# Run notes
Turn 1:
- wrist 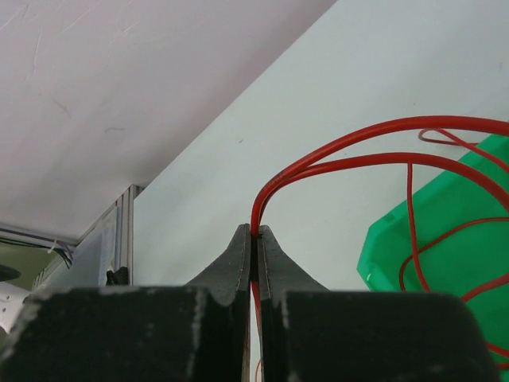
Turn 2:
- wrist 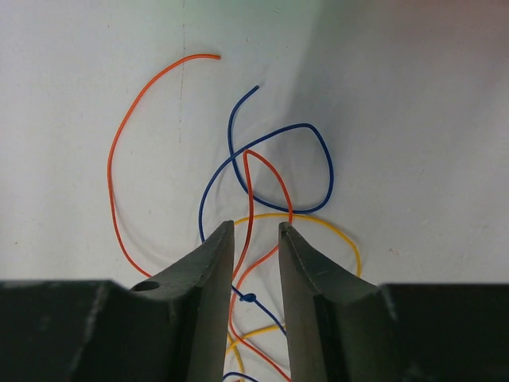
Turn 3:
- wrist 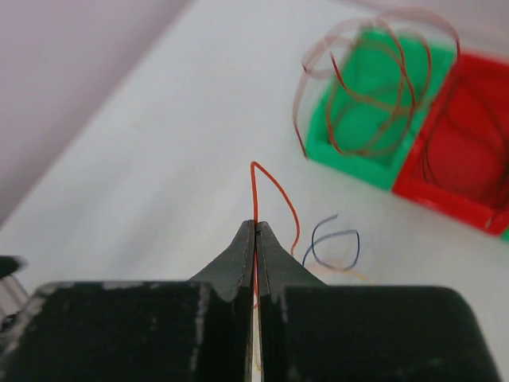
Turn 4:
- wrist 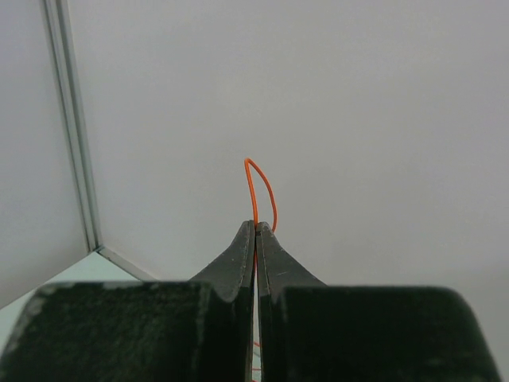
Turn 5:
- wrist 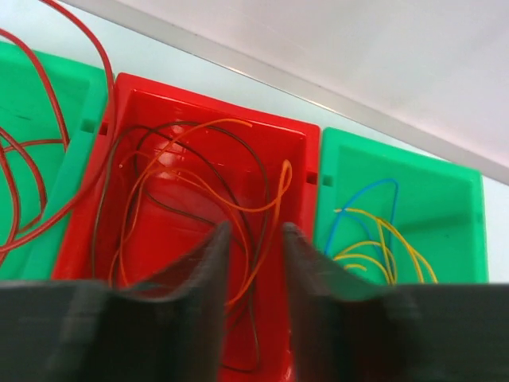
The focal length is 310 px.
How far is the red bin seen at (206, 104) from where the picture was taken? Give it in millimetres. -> The depth is 173 millimetres.
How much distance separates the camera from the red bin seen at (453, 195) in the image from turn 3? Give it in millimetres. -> Approximately 342 millimetres.
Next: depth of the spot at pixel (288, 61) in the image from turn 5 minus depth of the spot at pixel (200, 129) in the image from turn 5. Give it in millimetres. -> About 103 millimetres further away.
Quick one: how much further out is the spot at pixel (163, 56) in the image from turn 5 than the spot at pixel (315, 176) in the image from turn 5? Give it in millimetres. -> 83 millimetres more distance.
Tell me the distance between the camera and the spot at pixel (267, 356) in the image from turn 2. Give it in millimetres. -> About 203 millimetres.
